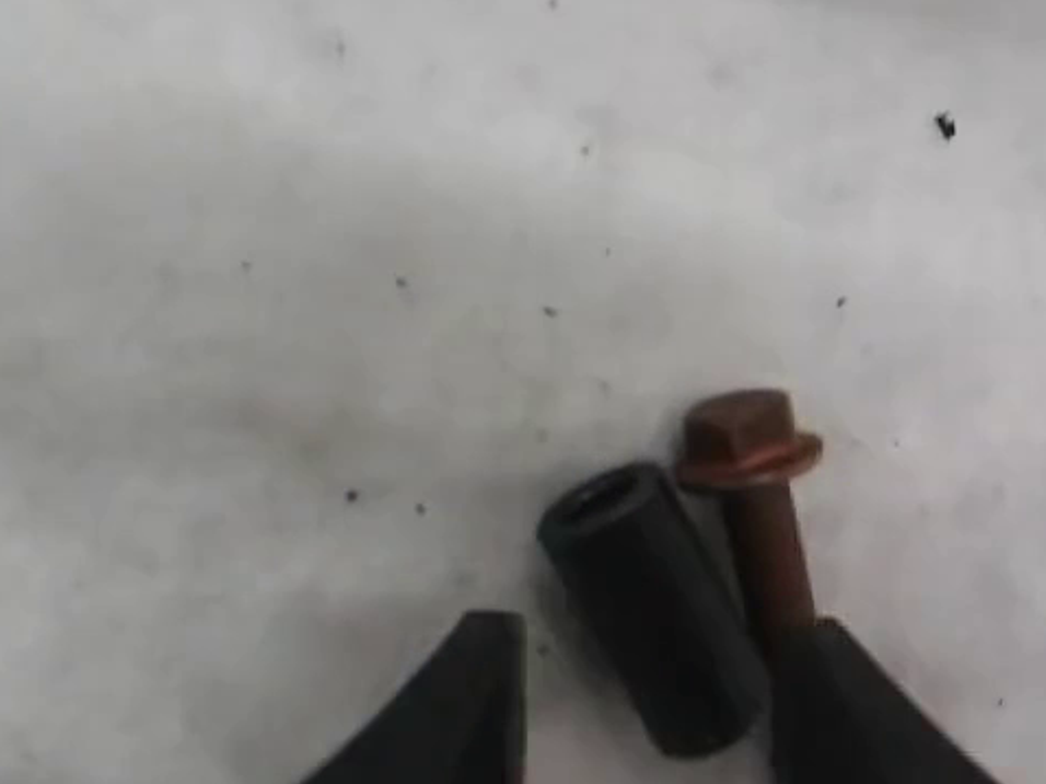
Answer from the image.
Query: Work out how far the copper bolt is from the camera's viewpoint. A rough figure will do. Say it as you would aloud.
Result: fourteen centimetres
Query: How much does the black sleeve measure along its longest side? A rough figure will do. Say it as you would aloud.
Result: four centimetres
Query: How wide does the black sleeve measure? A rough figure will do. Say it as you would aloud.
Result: two centimetres
